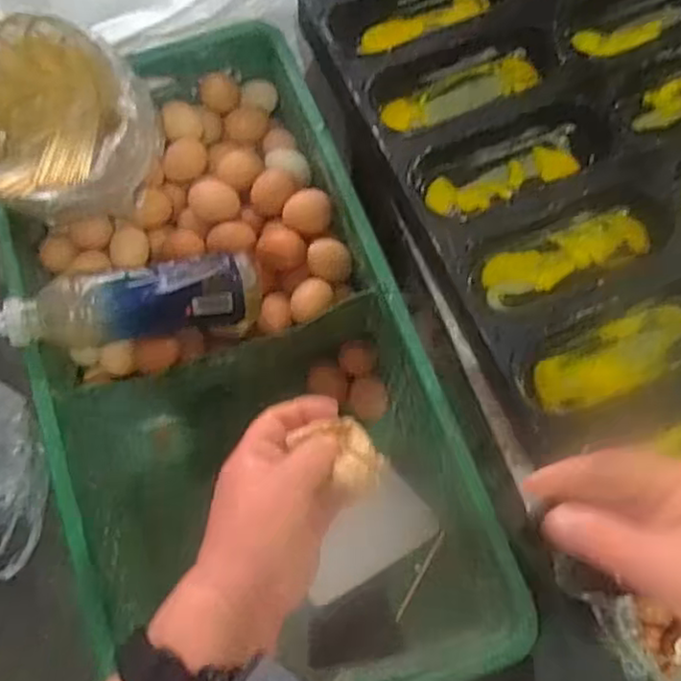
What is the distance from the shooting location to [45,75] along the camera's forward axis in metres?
0.66

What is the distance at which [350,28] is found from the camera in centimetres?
67.1

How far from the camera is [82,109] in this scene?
604 mm

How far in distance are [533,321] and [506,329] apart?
24mm

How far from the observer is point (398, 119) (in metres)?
0.66

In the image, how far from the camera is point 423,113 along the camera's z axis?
66.3 centimetres

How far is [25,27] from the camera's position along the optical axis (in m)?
0.60

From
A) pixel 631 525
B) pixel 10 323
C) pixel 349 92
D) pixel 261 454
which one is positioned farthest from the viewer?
pixel 349 92

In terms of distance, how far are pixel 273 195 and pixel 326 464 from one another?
39.8 cm

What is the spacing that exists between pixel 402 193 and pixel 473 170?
0.253 ft

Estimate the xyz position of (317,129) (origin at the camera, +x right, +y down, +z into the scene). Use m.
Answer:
(-0.024, -0.207, 0.668)

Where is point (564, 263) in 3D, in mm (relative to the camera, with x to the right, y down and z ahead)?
(196, -68, 605)

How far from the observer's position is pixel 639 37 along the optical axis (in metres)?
0.68

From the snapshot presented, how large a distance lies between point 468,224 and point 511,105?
131 mm

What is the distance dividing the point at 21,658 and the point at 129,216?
36.62 inches

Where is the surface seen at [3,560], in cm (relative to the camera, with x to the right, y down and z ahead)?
(-61.4, 40.1, 120.9)

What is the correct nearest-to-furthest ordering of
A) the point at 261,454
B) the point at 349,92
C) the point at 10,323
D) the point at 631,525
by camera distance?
the point at 631,525 < the point at 261,454 < the point at 10,323 < the point at 349,92

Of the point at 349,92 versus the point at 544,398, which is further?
the point at 349,92

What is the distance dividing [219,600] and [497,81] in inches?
21.84

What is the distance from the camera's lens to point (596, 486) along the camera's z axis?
33.3cm

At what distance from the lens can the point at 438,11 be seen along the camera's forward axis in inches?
27.39

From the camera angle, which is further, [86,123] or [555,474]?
[86,123]

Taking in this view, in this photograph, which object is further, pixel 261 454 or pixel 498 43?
pixel 498 43
